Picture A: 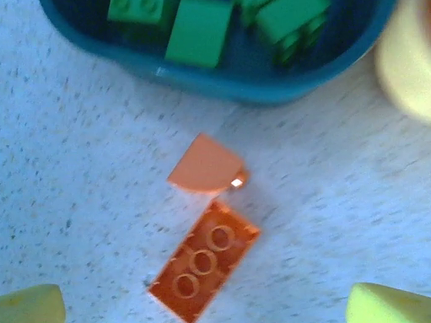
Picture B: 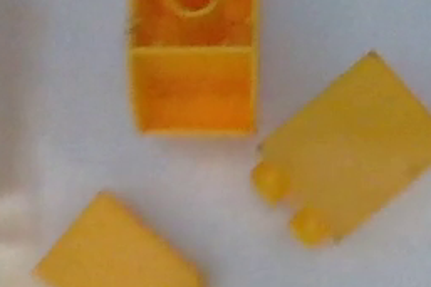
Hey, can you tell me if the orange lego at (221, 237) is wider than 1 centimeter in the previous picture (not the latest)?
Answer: yes
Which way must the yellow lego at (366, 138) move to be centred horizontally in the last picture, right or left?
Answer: left
